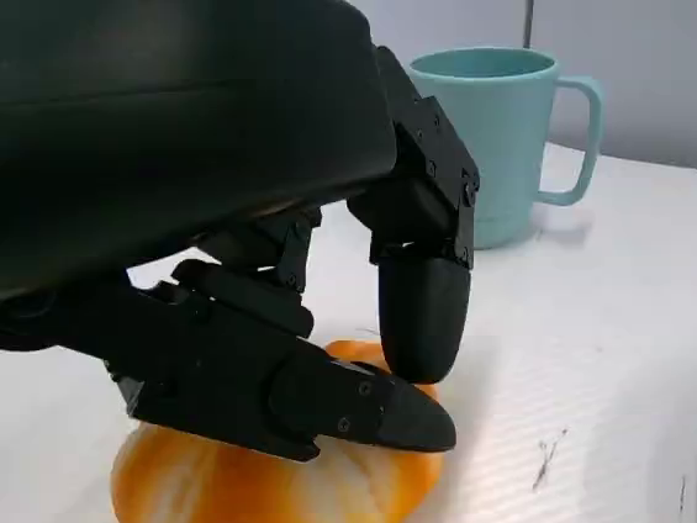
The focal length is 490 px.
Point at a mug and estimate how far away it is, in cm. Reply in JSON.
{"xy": [495, 93], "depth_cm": 22.9}
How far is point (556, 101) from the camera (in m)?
0.42
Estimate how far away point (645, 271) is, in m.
0.27
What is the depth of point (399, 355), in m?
0.14
